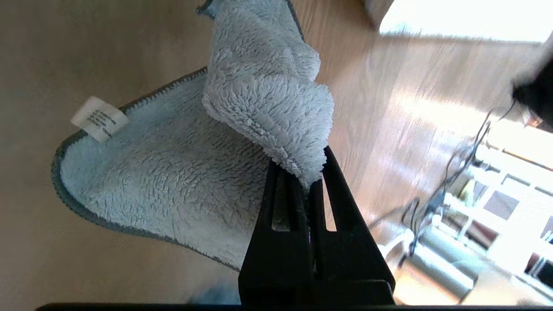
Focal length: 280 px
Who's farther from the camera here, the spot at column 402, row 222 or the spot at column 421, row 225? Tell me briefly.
It would be the spot at column 421, row 225.

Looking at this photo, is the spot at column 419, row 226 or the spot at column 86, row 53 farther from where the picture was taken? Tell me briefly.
I think the spot at column 419, row 226.

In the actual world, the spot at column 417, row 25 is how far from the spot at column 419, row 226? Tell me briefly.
I'd say 993 mm.

